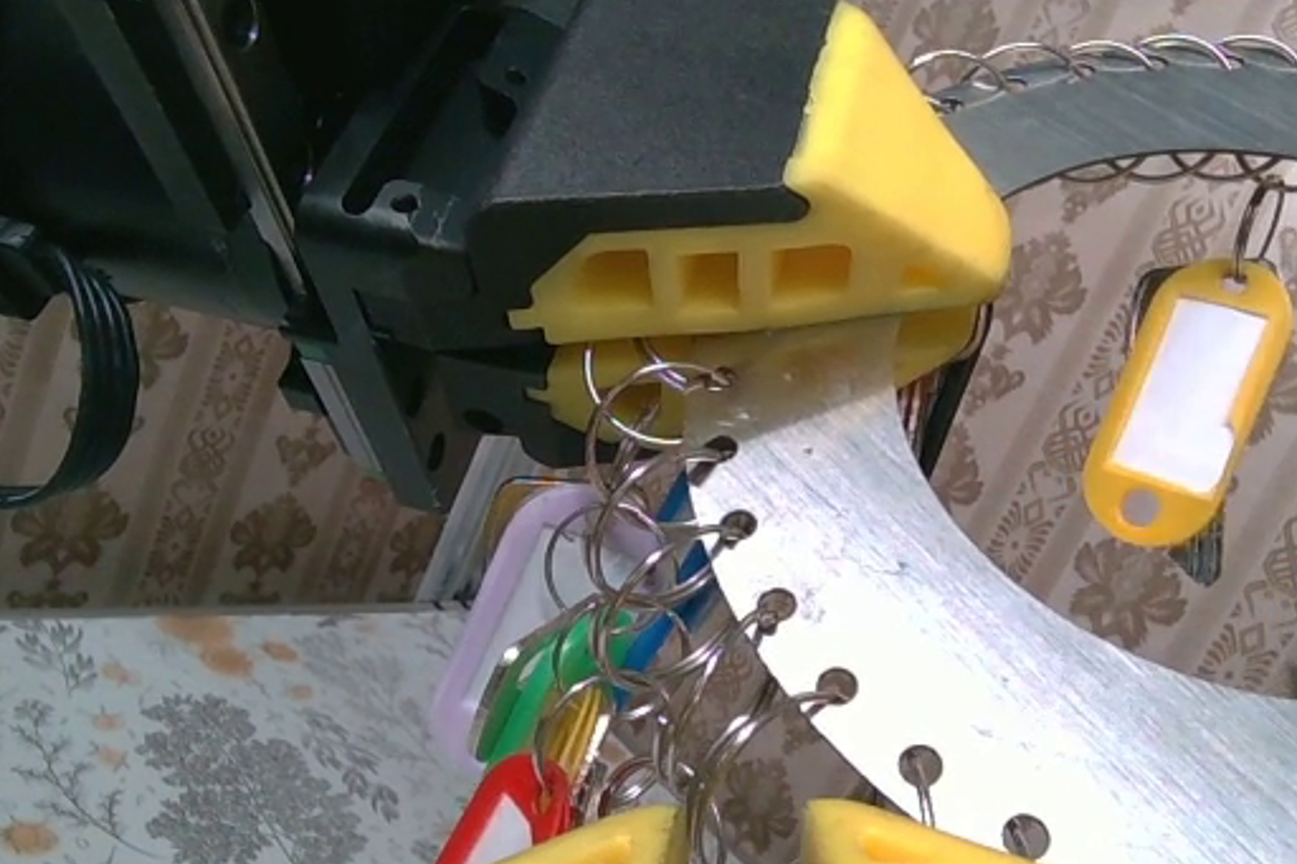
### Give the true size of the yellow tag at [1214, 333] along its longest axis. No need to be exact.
around 5 cm

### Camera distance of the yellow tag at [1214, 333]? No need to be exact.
around 15 cm

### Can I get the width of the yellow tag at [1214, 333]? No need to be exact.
around 2 cm

